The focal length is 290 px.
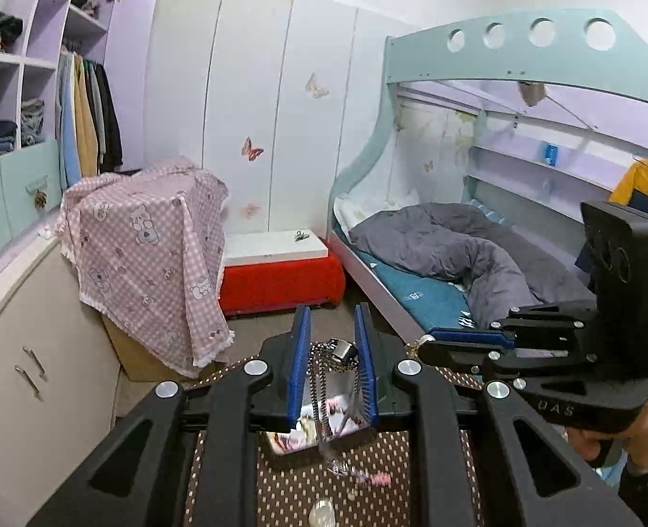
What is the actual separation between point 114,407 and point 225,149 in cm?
138.6

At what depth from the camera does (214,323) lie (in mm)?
943

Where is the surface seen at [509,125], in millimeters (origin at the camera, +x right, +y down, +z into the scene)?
(1316, -946, 1587)

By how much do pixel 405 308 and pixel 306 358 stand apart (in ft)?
3.566

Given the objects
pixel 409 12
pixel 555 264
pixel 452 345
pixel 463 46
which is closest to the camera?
pixel 452 345

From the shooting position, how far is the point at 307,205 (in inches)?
68.70

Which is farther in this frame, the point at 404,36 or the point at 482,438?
the point at 404,36

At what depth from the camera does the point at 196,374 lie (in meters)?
1.065

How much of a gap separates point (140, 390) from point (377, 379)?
1.375m

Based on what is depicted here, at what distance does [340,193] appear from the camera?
1.737 meters

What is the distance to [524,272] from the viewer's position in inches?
43.89

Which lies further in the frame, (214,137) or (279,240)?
(279,240)

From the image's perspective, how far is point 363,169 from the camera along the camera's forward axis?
5.639ft

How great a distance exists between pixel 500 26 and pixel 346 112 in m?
1.012

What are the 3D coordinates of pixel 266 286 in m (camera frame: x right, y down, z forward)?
(-0.298, 0.123, 1.497)

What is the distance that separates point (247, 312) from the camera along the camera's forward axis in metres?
1.538

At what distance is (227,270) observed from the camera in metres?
1.389

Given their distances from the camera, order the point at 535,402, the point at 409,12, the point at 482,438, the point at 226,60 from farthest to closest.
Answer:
the point at 409,12, the point at 226,60, the point at 535,402, the point at 482,438

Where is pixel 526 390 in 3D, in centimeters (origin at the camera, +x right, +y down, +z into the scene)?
(9.6, 6.4, 10.6)

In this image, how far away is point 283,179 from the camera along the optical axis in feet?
5.311

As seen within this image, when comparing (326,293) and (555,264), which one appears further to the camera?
(326,293)

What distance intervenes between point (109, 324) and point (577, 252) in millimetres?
2397

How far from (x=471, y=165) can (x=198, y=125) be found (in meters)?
1.933
